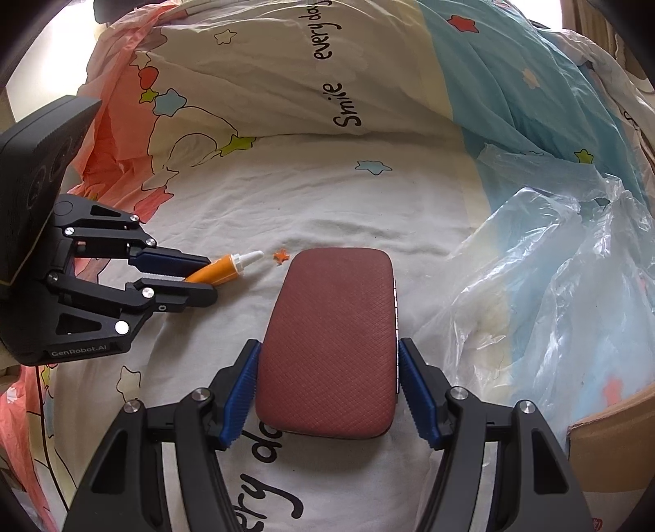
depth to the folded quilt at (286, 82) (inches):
8.7
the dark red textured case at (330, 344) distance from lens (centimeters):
10.8
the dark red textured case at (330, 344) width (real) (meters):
0.061
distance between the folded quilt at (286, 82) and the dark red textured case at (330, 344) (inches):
11.2
